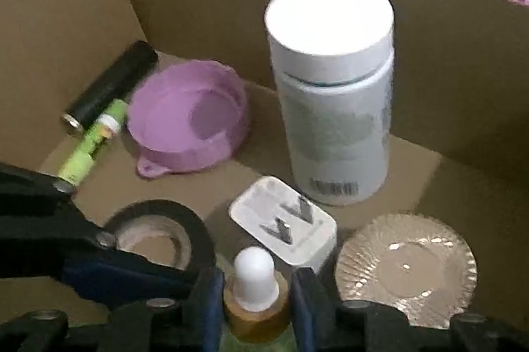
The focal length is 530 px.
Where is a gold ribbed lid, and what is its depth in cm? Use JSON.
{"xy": [406, 272], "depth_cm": 20.8}
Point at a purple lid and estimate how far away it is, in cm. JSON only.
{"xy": [192, 121], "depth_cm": 32.3}
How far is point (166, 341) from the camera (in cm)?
9.4
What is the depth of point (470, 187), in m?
0.273
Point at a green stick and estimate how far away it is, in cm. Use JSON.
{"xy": [94, 149], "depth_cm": 32.8}
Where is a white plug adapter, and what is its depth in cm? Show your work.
Position in the image: (283, 223)
Edges: (242, 192), (328, 256)
Size in the image = √((328 - 242)² + (256 - 192)²) = 107 px
Physical size ≈ 4.8 cm
Depth = focal length · physical size / size in the image = 530 · 4.8 / 107 = 23.8 cm
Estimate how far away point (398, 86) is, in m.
0.273
